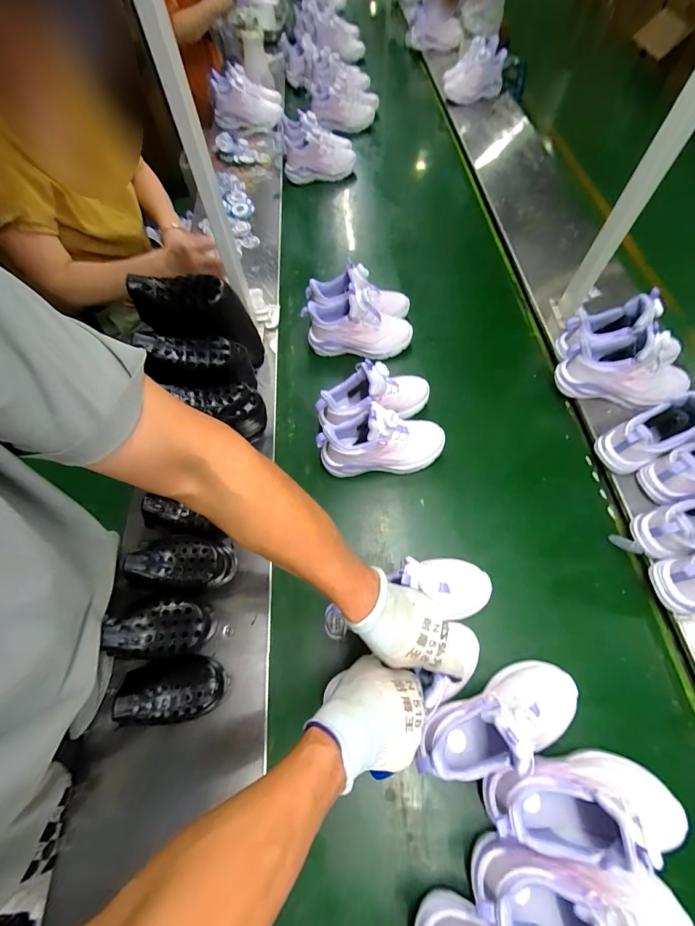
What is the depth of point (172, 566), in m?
0.470
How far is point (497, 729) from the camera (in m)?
0.385
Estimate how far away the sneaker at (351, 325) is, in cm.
73.9
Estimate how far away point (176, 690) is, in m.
0.415
